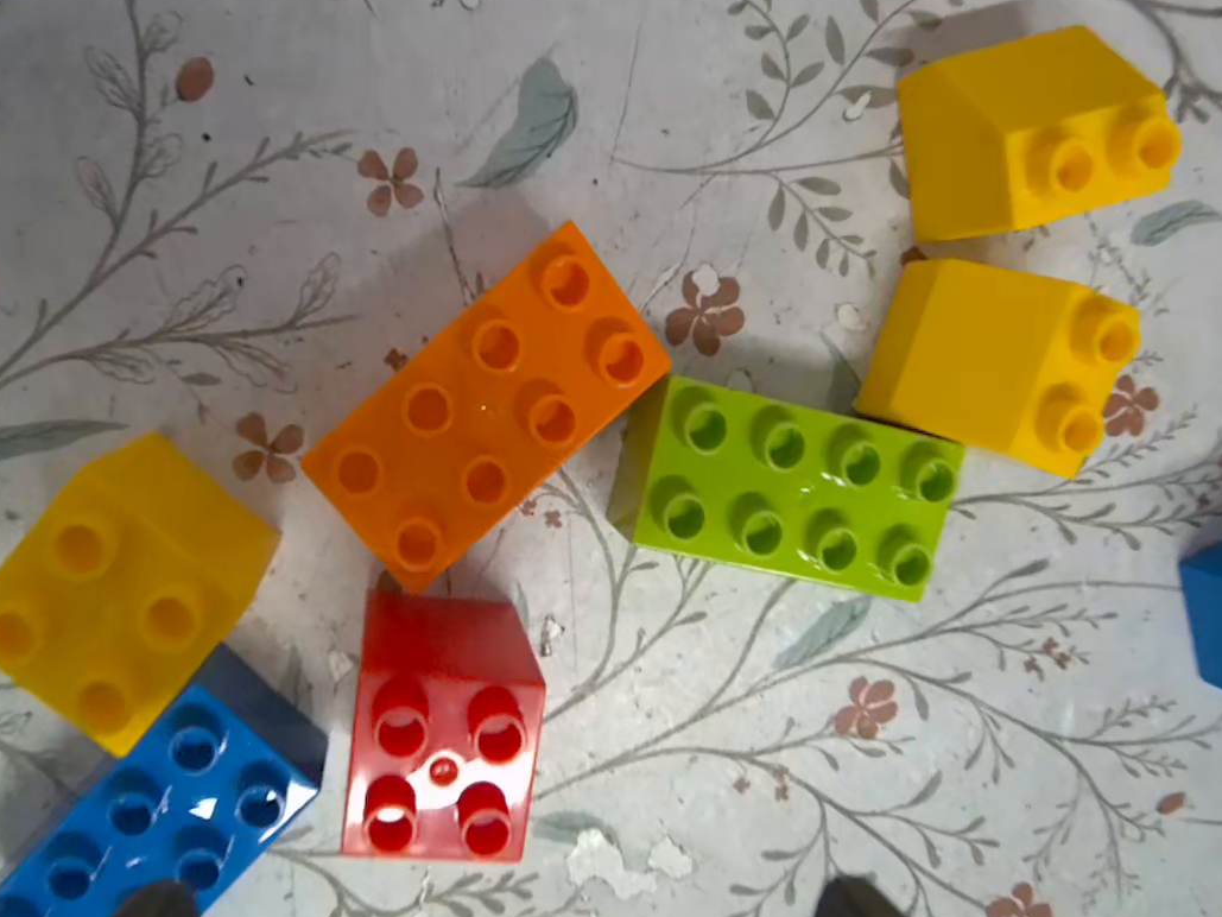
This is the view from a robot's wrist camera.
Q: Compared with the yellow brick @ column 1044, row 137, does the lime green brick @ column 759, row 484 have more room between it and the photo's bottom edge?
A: No
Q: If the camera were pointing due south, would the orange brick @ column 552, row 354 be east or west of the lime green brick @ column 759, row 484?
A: East
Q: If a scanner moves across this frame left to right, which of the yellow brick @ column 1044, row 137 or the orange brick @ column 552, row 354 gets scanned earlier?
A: The orange brick
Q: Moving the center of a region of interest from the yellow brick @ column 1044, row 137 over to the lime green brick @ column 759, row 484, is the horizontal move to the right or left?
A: Left
